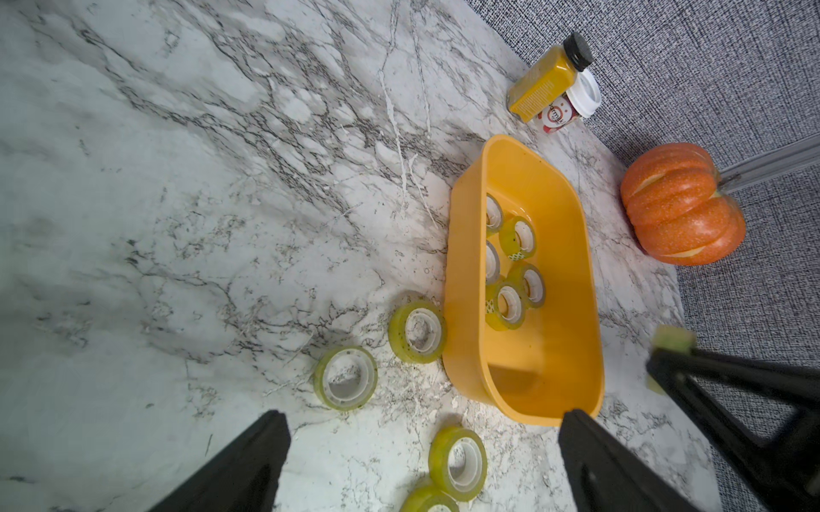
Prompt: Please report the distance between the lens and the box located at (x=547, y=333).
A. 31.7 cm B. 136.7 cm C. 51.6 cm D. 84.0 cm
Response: A

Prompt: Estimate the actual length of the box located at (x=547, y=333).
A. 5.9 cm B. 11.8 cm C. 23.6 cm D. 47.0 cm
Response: C

